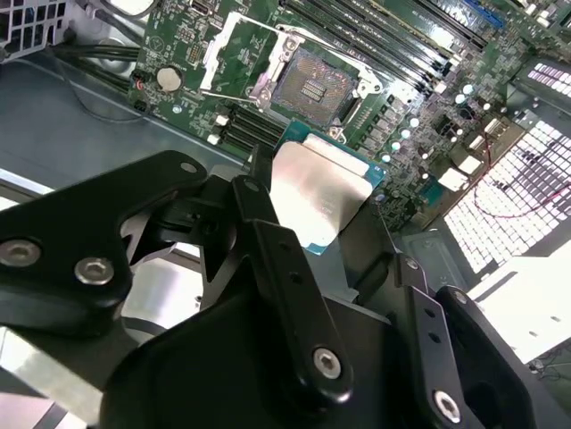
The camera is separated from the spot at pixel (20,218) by 66 millimetres.
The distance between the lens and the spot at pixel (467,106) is 304 millimetres.
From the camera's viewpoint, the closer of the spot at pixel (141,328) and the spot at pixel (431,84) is the spot at pixel (431,84).
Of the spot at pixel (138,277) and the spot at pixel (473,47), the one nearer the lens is the spot at pixel (473,47).
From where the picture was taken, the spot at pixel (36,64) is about 293 millimetres away.
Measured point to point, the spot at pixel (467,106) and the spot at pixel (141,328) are 380 millimetres apart.
